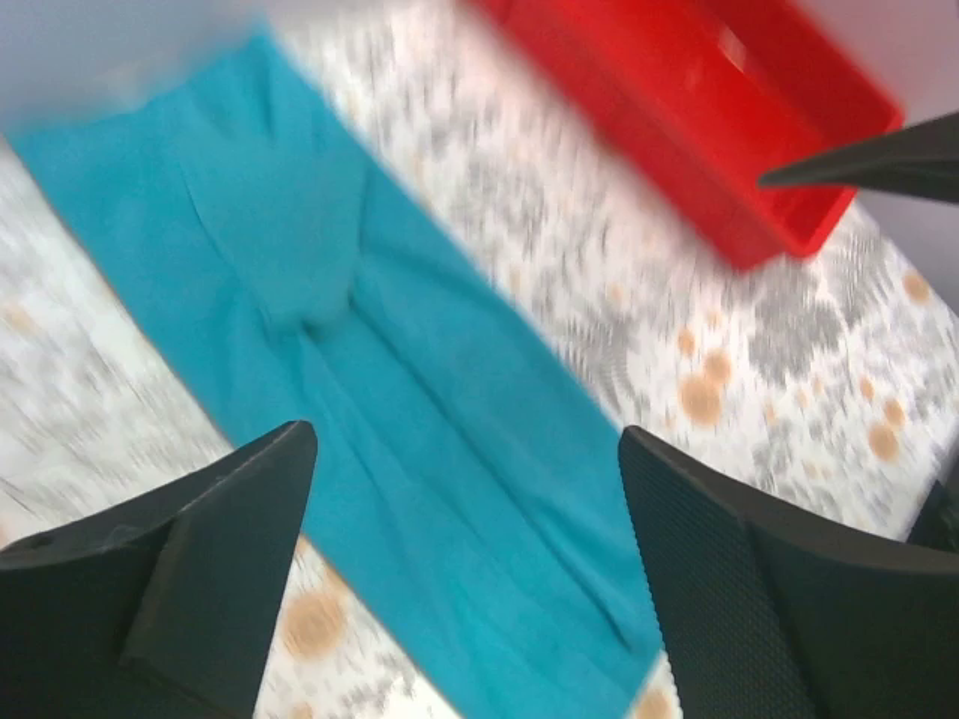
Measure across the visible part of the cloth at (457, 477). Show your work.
Real size: about 56.2 cm
Endpoints: (141, 109), (636, 685)
Size in the image = sqrt((636 - 141)^2 + (685 - 109)^2) = 759 px
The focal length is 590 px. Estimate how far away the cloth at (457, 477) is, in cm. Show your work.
Depth = focal length * real size / size in the image = 590 * 56.2 / 759 = 43.7 cm
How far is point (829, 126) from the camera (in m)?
0.677
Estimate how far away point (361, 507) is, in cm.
39.5
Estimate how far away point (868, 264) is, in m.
0.658
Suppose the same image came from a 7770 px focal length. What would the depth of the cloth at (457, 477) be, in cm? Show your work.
Depth = focal length * real size / size in the image = 7770 * 56.2 / 759 = 575.3 cm
